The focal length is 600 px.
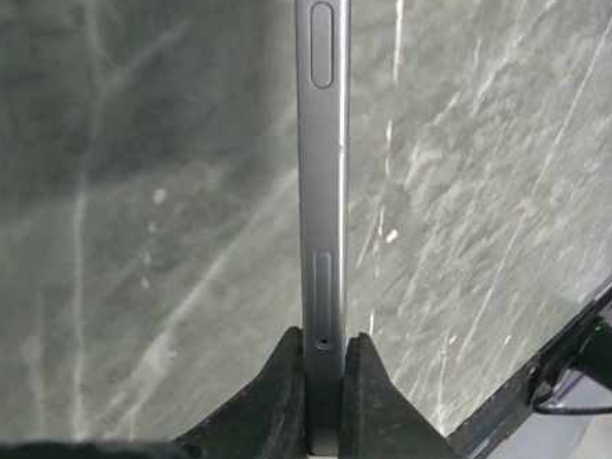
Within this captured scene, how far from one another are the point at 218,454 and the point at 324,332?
0.043m

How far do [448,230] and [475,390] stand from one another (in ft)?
0.708

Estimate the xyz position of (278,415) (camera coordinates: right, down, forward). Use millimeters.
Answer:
(-4, 28, 90)

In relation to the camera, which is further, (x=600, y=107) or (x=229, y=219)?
(x=600, y=107)

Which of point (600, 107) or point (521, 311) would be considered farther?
point (521, 311)

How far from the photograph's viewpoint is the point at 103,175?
0.165 metres

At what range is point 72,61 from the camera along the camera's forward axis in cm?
14.7

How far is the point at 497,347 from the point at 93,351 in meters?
0.358

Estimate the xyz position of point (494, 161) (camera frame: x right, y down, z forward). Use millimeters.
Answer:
(101, -36, 315)

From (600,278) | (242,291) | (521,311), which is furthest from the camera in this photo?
(600,278)

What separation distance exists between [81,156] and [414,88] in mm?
134

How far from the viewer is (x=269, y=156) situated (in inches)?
7.97

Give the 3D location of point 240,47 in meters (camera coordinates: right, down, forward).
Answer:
(-0.018, -0.051, 0.176)

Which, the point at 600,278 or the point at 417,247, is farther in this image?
the point at 600,278

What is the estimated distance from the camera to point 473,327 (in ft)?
1.333

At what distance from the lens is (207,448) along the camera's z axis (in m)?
0.077

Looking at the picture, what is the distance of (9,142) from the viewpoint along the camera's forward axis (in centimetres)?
14.5

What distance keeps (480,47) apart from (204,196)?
0.468ft

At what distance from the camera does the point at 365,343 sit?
13.1 cm

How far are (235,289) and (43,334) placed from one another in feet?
0.221

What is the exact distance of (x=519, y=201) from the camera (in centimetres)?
36.1

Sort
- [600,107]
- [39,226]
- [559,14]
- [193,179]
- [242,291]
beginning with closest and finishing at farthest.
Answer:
[39,226]
[193,179]
[242,291]
[559,14]
[600,107]

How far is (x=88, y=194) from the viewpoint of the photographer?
164mm
